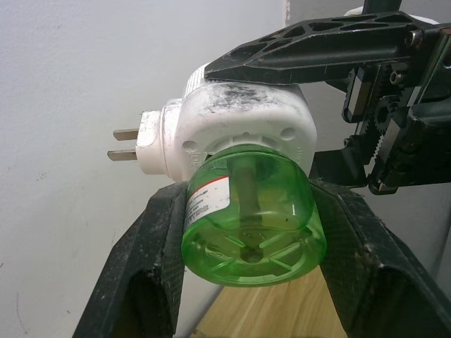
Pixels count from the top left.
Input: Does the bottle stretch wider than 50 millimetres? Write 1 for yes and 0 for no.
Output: 0
